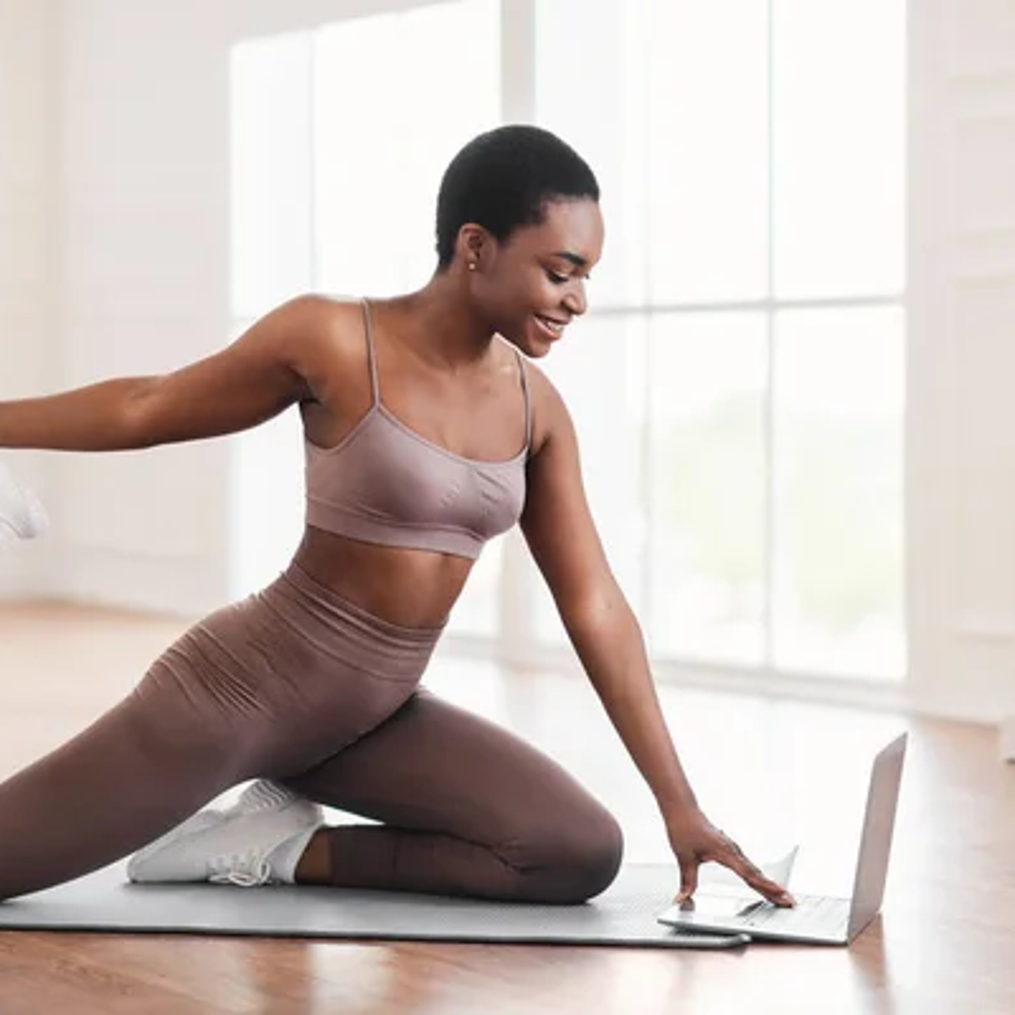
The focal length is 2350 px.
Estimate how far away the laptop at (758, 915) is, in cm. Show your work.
Edges: (661, 922), (908, 734)
True size ≈ 39.1 cm
Apparent size = √((908 − 661)² + (922 − 734)²) = 310 px
Distance = focal length × true size ÷ apparent size = 2350 × 39.1 ÷ 310 = 296.4 cm
